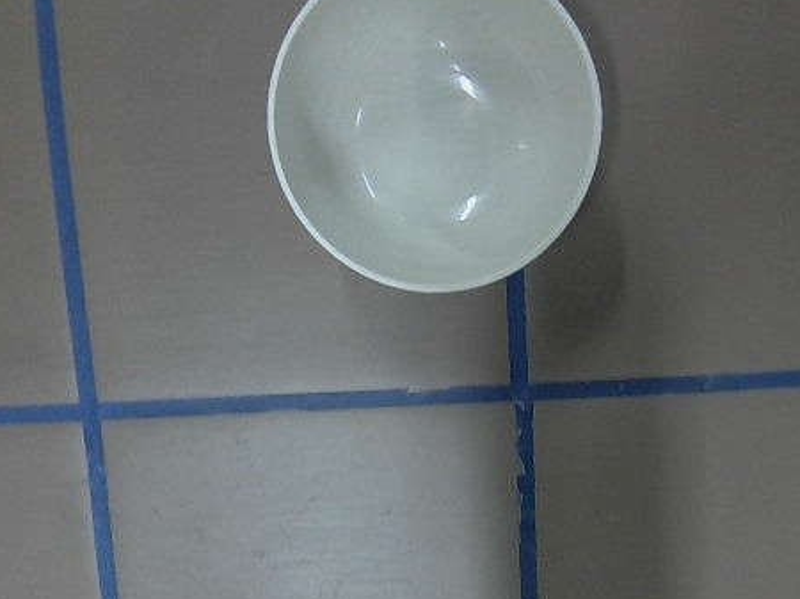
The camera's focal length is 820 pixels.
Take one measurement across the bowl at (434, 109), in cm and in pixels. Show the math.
Real span ≈ 15.1 cm
Edges: (269, 137), (600, 137)
Span in pixels = 600 − 269 = 331 px
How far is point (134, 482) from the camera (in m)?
0.460
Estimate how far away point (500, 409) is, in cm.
45.8
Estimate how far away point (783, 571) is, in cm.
47.7
